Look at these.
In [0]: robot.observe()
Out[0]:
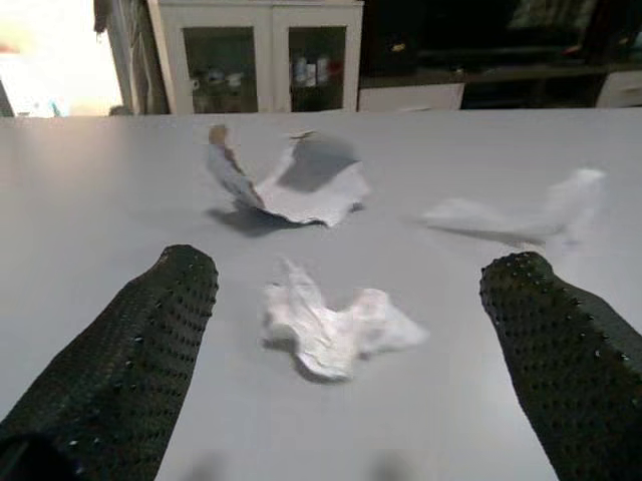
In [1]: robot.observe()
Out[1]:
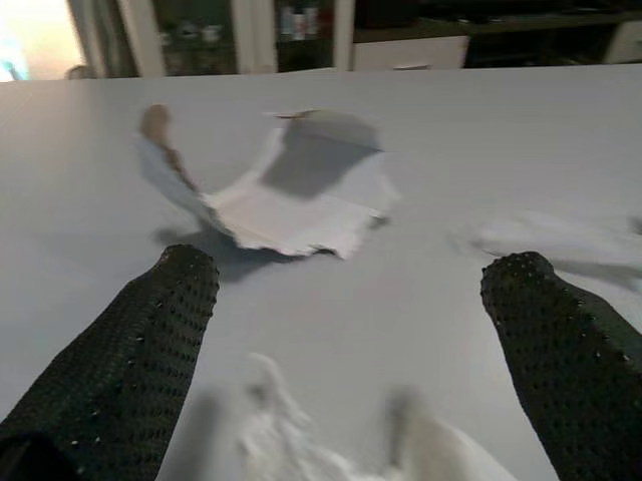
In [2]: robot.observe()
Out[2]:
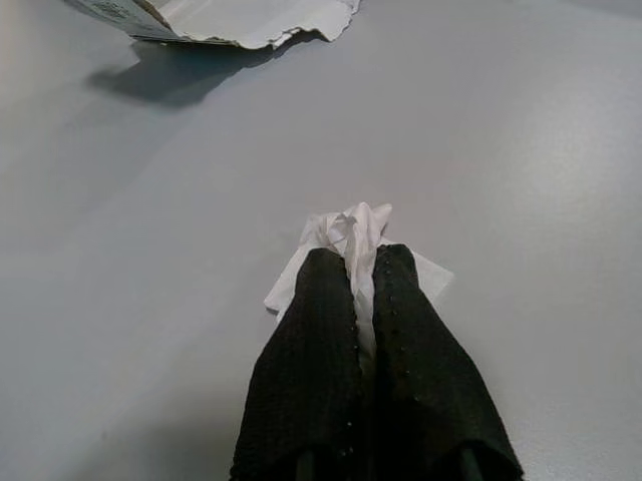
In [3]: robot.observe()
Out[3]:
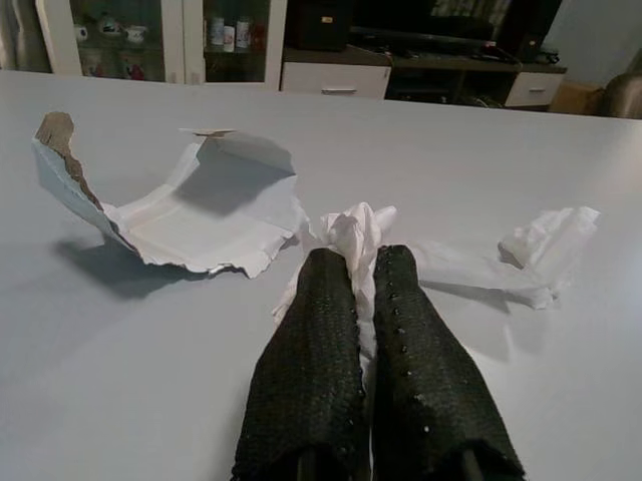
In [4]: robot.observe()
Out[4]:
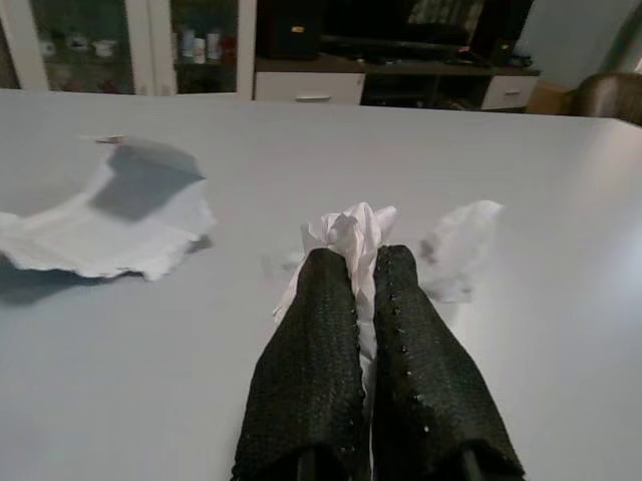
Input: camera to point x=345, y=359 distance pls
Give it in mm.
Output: 61 millimeters
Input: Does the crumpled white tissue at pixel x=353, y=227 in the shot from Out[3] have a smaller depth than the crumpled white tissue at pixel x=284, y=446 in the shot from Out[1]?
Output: Yes
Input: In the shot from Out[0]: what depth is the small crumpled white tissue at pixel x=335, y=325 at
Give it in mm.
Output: 236 millimeters
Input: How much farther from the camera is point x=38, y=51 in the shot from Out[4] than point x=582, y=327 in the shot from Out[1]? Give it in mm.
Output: 1014 millimeters
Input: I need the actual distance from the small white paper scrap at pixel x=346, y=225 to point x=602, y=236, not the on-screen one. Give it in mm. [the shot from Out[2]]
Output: 64 millimeters
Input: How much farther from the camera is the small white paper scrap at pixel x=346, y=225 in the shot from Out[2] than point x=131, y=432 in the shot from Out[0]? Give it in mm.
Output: 50 millimeters
